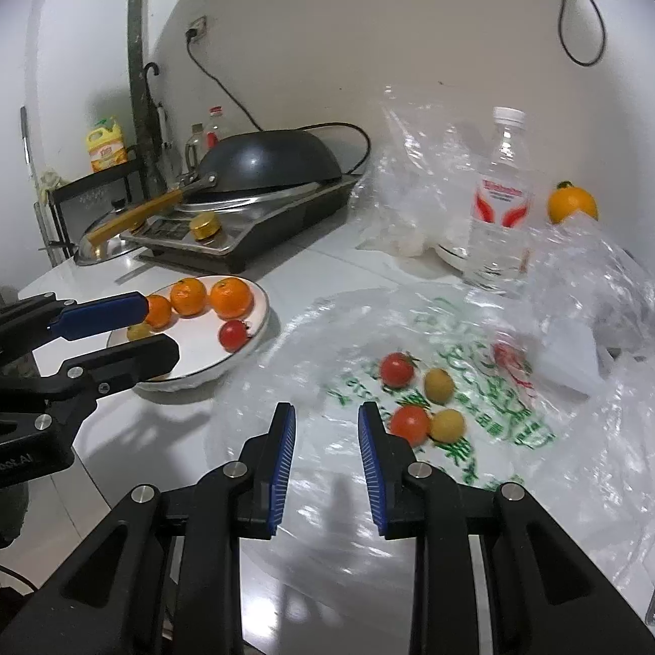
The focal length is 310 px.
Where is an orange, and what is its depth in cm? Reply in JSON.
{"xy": [231, 297], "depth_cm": 30.1}
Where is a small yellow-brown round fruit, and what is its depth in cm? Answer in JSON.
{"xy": [446, 423], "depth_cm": 19.2}
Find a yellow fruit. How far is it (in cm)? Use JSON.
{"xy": [567, 198], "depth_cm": 35.0}
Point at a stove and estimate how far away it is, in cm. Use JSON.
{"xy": [259, 221], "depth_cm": 37.3}
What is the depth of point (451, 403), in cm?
22.6
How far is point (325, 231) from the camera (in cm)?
54.0
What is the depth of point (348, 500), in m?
0.172
